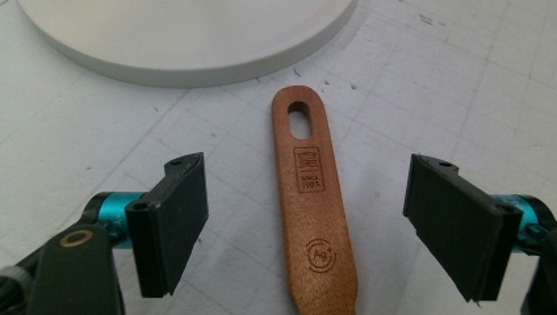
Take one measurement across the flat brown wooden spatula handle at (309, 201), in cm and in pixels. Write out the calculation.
True span ≈ 2.5 cm
Edges: (280, 204), (342, 198)
Span in the image = √((342 - 280)² + (204 - 198)²) = 62 px
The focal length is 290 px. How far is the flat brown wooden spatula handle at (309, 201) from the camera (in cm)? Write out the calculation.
Depth = focal length · true span / span in the image = 290 · 2.5 / 62 = 11.7 cm
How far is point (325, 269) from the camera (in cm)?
10.2
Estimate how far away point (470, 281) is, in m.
0.068
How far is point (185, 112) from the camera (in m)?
0.136
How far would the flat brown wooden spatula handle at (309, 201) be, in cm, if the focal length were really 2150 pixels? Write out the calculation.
Depth = focal length · true span / span in the image = 2150 · 2.5 / 62 = 86.7 cm
